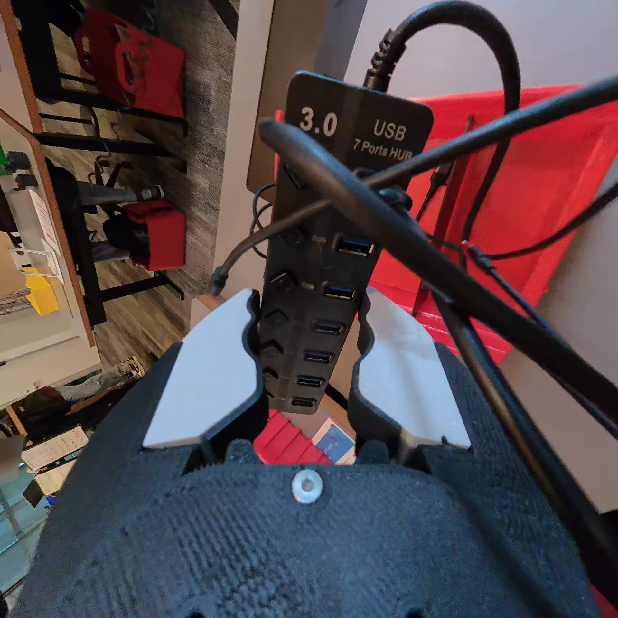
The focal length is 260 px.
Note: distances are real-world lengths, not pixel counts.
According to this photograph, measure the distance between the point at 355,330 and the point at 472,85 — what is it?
33.4 centimetres

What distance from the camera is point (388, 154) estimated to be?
0.285 ft

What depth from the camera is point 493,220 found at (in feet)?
0.948

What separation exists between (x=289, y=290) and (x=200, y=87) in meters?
1.775

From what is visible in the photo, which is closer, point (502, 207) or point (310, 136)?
point (310, 136)

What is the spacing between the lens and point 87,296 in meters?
1.617

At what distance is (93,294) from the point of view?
63.38 inches

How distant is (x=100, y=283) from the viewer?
10.784 feet

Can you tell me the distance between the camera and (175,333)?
258.7 centimetres

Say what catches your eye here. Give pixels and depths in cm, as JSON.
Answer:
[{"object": "small plug", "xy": [219, 279], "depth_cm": 13.1}, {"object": "black USB hub", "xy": [321, 267], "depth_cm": 11.0}]

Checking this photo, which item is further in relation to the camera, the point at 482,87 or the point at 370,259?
the point at 482,87

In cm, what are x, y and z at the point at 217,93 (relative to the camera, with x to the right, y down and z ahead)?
(-46.4, -108.7, 130.8)

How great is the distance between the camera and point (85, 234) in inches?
53.91

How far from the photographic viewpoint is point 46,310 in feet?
5.677

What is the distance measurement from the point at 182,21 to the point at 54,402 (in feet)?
10.961

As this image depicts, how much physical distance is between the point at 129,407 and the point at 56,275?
1.964m

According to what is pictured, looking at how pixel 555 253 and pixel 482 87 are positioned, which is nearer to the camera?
pixel 555 253

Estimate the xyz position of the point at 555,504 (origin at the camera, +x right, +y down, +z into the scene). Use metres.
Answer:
(0.046, 0.037, 0.049)
